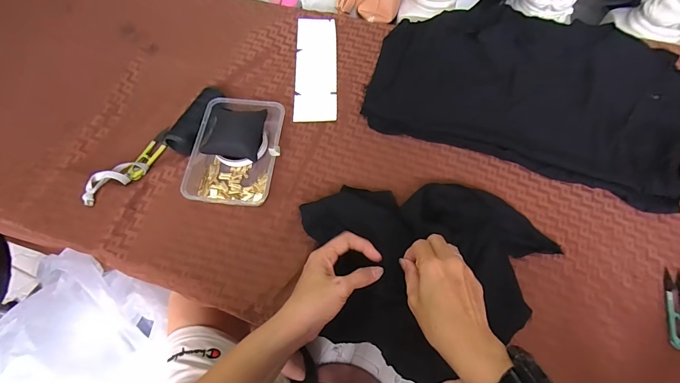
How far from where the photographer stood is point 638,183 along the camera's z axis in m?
0.480

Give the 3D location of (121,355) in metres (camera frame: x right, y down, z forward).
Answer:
(-0.388, 0.292, 0.612)

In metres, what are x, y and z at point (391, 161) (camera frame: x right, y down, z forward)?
(0.081, -0.046, 0.529)

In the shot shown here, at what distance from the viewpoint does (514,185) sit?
1.664 ft

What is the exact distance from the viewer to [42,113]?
2.859 ft

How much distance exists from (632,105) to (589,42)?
0.133 meters

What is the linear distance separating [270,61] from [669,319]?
0.697 meters

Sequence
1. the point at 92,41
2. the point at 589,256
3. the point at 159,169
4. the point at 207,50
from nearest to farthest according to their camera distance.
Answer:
1. the point at 589,256
2. the point at 159,169
3. the point at 207,50
4. the point at 92,41

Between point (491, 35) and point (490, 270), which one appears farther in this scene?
point (491, 35)

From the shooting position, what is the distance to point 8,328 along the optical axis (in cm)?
57.4

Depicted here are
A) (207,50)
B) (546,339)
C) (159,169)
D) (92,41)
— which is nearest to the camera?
(546,339)

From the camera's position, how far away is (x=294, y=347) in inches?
13.26

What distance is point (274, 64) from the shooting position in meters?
0.618

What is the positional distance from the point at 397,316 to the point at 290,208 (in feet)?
0.668

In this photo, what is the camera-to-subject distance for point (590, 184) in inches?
19.30

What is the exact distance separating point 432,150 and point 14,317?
0.743 metres

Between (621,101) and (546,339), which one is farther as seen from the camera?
(621,101)

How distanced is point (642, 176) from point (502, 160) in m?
0.193

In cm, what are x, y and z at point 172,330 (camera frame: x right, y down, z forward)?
(-27.9, 23.2, 57.4)

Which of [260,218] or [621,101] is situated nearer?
[260,218]

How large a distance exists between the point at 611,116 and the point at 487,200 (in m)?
0.267

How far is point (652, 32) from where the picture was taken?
60.7cm

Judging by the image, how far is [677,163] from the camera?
49.9 cm
